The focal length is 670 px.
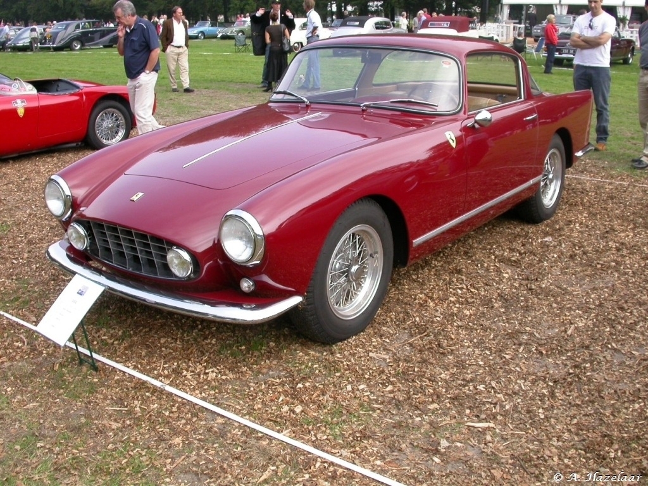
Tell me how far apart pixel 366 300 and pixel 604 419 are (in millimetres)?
1329

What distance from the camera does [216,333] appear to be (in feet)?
12.1

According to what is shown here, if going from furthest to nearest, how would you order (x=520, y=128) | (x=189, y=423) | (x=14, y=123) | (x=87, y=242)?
(x=14, y=123) > (x=520, y=128) > (x=87, y=242) > (x=189, y=423)

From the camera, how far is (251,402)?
3.09 meters

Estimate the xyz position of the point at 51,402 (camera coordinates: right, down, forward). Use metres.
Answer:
(-1.25, 0.73, 3.10)

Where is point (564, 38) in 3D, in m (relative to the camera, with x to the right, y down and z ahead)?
(7.31, -6.21, 20.45)

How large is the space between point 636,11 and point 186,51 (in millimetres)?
33843

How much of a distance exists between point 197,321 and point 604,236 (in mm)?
3239

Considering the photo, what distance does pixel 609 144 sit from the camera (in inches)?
329

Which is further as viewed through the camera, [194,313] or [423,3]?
[423,3]

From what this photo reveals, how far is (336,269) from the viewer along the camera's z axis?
3.46 meters

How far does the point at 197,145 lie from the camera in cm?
402

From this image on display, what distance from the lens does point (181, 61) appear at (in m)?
13.0

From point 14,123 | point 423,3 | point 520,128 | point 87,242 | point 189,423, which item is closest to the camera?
point 189,423

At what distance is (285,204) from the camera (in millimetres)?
3096

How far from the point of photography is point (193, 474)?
263 centimetres

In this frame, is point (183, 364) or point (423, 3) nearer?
point (183, 364)

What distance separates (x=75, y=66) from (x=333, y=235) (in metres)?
19.9

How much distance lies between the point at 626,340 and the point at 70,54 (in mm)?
28006

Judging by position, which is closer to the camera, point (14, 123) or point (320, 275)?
point (320, 275)

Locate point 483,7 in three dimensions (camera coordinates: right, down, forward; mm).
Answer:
(7419, -10944, 31297)

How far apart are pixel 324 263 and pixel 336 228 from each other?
184 millimetres

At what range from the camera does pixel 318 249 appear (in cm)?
322
